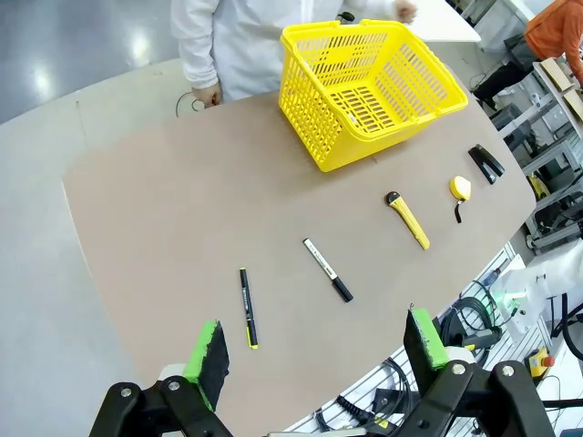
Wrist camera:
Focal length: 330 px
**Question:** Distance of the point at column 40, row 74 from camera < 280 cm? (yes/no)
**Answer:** yes

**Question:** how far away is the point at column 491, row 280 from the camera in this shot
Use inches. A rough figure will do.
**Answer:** 35 in

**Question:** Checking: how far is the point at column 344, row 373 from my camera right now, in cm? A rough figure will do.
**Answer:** 53 cm

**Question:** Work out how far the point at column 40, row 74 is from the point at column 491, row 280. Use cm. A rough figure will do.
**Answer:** 249 cm

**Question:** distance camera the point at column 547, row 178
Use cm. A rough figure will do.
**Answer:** 215 cm

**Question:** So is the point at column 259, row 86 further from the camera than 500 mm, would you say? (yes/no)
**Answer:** yes

